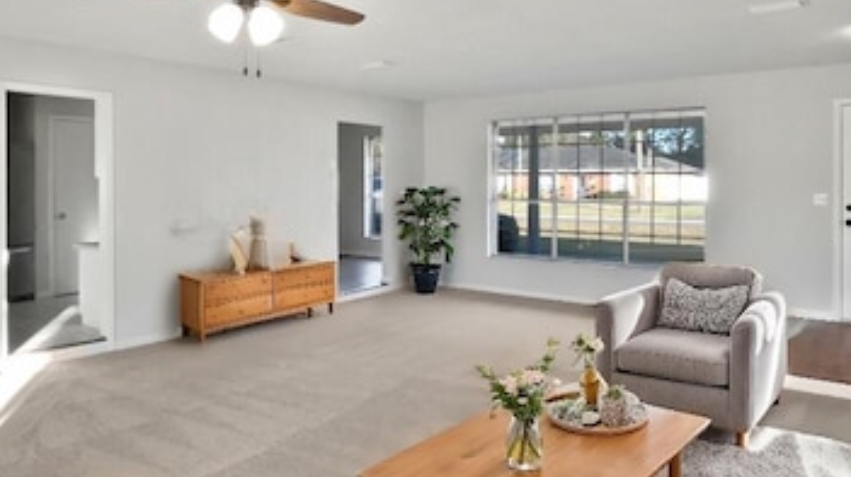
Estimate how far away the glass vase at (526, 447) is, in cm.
236.1
